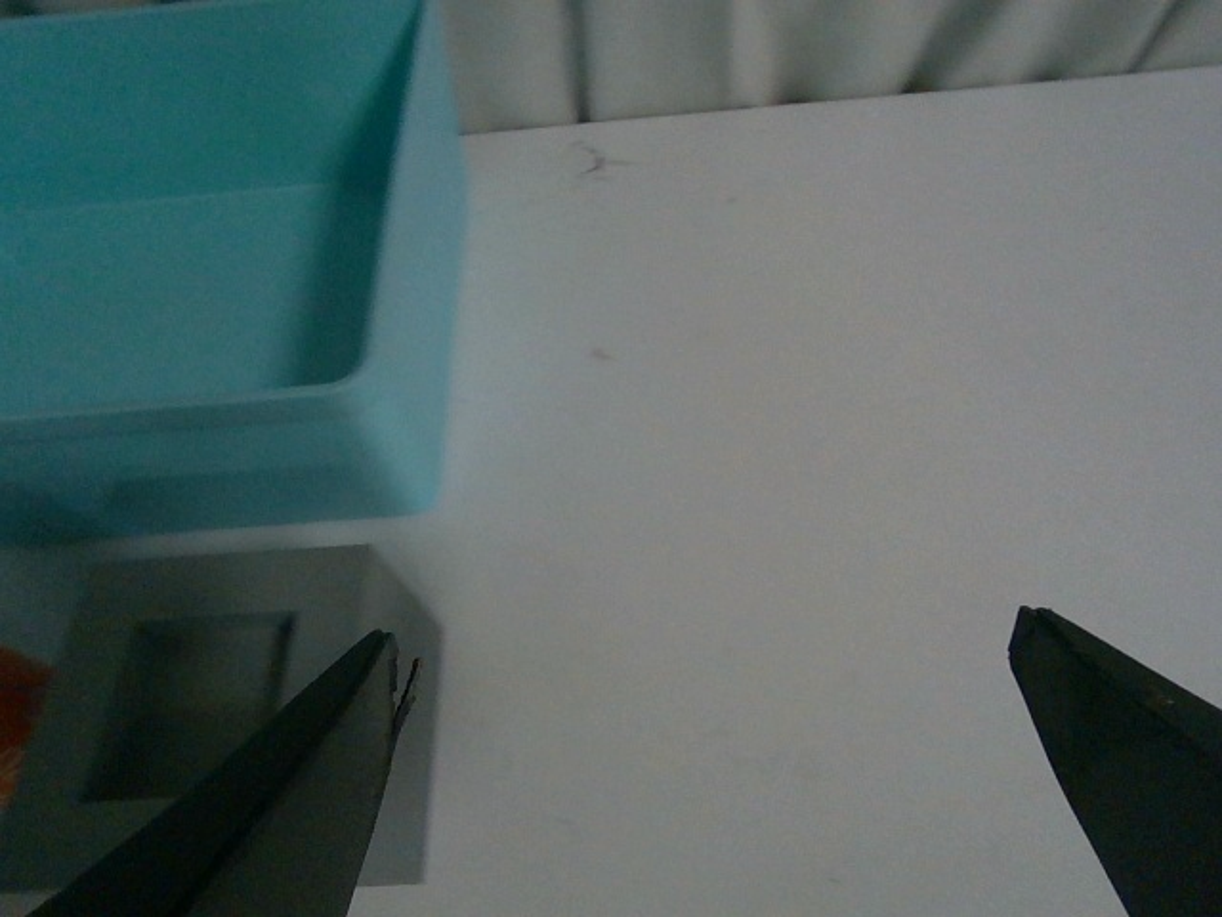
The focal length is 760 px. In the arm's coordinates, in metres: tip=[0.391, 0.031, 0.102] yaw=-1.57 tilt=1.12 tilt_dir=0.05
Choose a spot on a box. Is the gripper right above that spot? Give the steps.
Box: at (231, 172)
Going straight down, the gripper lands at: (678, 848)
Gap right in the picture ~ -0.244 m
Gap up in the picture ~ 0.343 m
Picture right, in the arm's axes = (cos(yaw), sin(yaw)) = (cos(-1.57), sin(-1.57)) = (0.001, -1.000)
Picture up, in the arm's axes = (-sin(yaw), cos(yaw)) = (1.000, 0.001)
Move = gap right * picture right + gap up * picture up = -0.244 * (0.001, -1.000) + 0.343 * (1.000, 0.001) = (0.343, 0.244) m
Target = tip + move = (0.391, 0.031) + (0.343, 0.244) = (0.734, 0.275) m
Length of the move = sqrt(0.343**2 + 0.244**2) = 0.421 m
Lined up (within 0.02 m)? 0.421 >= 0.02, so no
